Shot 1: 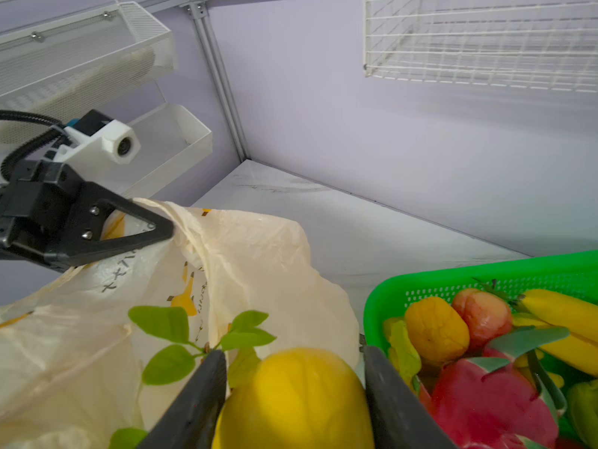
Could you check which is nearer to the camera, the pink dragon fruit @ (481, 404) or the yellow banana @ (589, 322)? pink dragon fruit
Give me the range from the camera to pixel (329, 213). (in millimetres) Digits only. 576
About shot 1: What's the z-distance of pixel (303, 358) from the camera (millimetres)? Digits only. 82
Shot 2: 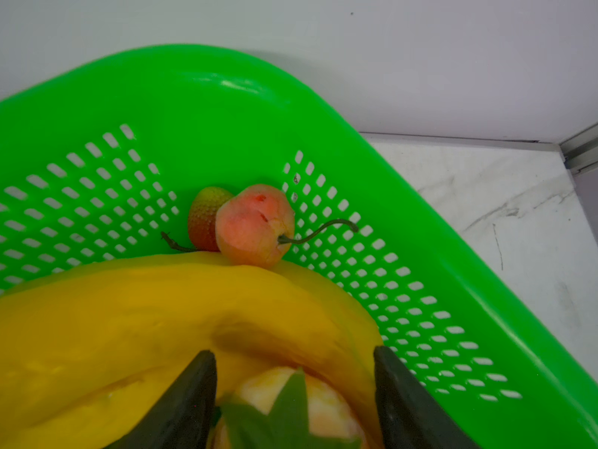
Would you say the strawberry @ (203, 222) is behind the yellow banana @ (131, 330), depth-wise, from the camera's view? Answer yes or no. yes
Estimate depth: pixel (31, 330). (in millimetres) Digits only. 70
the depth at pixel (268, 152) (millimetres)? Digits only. 123
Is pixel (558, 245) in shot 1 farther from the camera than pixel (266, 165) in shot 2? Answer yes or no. yes
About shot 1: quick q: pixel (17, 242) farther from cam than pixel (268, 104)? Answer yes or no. no
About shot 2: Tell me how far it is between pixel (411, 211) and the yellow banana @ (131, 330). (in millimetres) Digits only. 106
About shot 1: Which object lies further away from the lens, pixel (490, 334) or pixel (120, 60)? pixel (120, 60)
